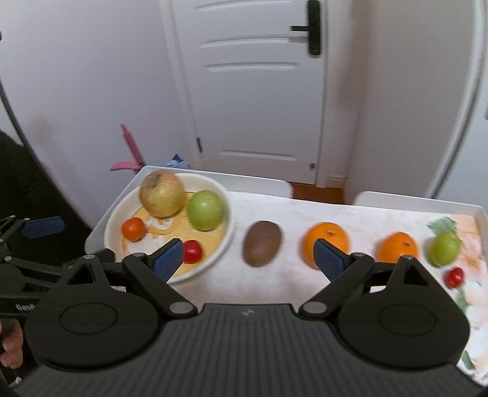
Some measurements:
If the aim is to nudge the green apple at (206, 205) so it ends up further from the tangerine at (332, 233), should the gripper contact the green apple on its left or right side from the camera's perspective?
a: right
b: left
a: right
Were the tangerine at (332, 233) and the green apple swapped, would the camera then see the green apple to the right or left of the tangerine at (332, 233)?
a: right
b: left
a: right
